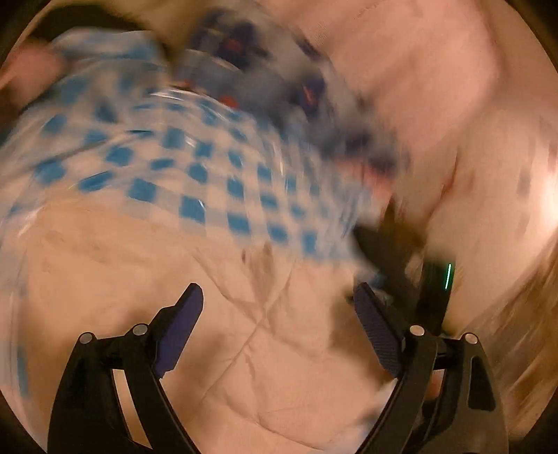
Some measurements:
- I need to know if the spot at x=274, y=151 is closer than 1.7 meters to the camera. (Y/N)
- Y
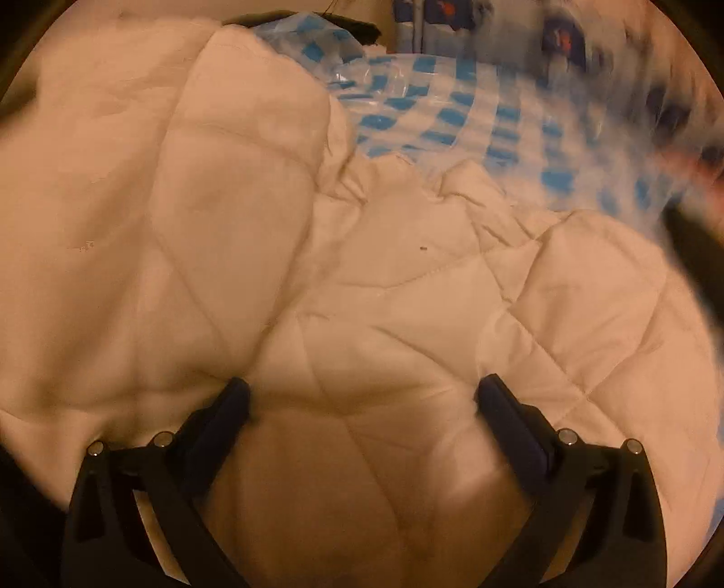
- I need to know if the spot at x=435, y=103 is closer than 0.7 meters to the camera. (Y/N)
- Y
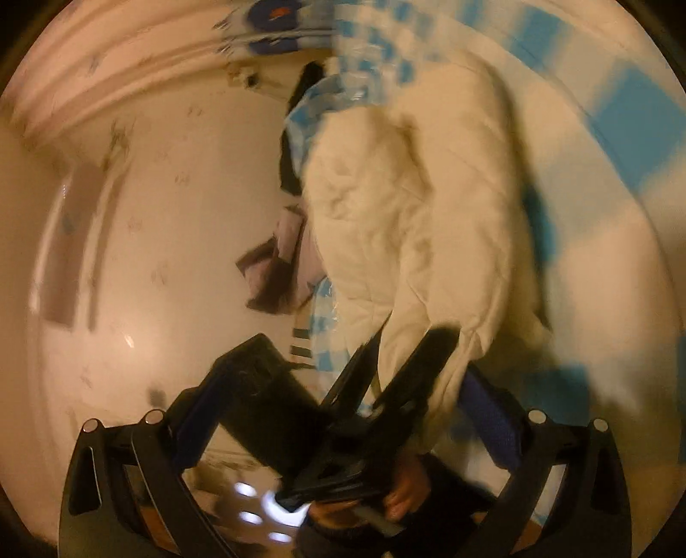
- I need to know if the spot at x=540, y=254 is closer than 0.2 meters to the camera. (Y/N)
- Y
